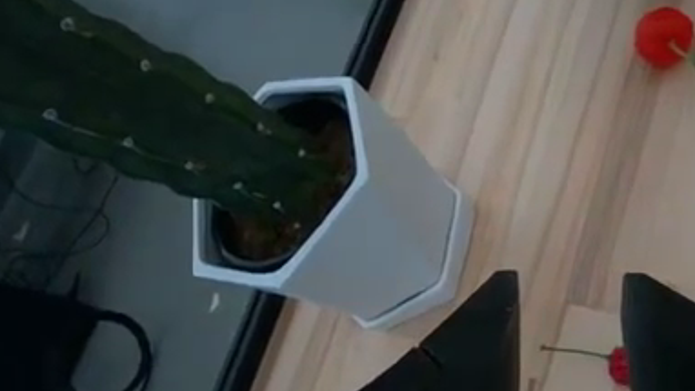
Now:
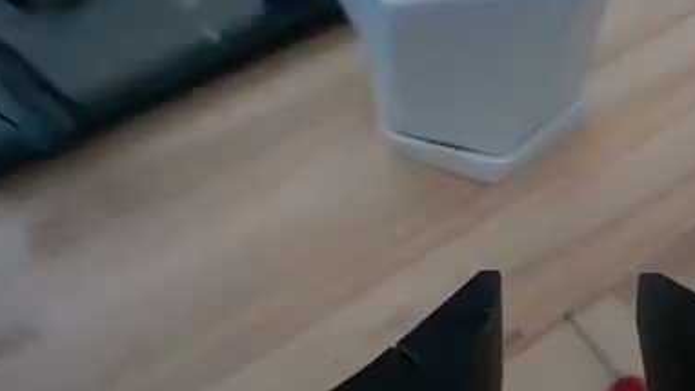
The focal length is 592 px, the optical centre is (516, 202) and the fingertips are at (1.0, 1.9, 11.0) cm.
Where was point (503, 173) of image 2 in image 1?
[452, 287]
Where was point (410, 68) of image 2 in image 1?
[333, 293]
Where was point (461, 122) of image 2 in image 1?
[394, 285]
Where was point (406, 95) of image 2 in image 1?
[351, 302]
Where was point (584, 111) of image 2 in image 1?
[471, 203]
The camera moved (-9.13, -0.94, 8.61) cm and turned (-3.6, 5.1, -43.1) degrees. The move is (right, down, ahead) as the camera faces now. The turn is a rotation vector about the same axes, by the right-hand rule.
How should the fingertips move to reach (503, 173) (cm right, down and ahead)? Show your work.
In image 1: (452, 287)
Lens distortion: small
With the camera's turn undone = (452, 287) rotated by (3.6, -5.1, 43.1) degrees = (375, 167)
Parallax in x = 375 - 503 = -128 px
Pixels from centre = 375 - 516 = -141 px
Depth = (focal length * move right - pixels from centre * move ahead) / parallax = (592 * (-9.13) - (-141) * 8.61) / (-128) = (-5404.96 - (-1214.01)) / (-128) = -4190.95 / (-128) = 32.7 cm
Right of the camera = (x - centre x) * depth / focal length = (503 - 516) * 32.7 / 592 = -0.7 cm
Down from the camera = (y - centre y) * depth / focal length = (173 - 202) * 32.7 / 592 = -1.6 cm
From the fingertips = (right, down, depth) - fingertips = (-0.7, -1.6, 32.7) - (1.0, 1.9, 11.0) = (-1.7, -3.5, 21.7) cm
Between the fingers? no
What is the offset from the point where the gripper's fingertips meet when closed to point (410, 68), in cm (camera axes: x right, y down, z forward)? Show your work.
In image 1: (333, 293)
Lens distortion: small
With the camera's turn undone = (333, 293) rotated by (3.6, -5.1, 43.1) degrees = (278, 88)
Parallax in x = 278 - 410 = -132 px
Pixels from centre = 278 - 516 = -238 px
Depth = (focal length * move right - pixels from centre * move ahead) / parallax = (592 * (-9.13) - (-238) * 8.61) / (-132) = (-5404.96 - (-2049.18)) / (-132) = -3355.78 / (-132) = 25.4 cm
Right of the camera = (x - centre x) * depth / focal length = (410 - 516) * 25.4 / 592 = -4.5 cm
Down from the camera = (y - centre y) * depth / focal length = (68 - 202) * 25.4 / 592 = -5.7 cm
From the fingertips = (right, down, depth) - fingertips = (-4.5, -5.7, 25.4) - (1.0, 1.9, 11.0) = (-5.5, -7.6, 14.4) cm
Between the fingers? no
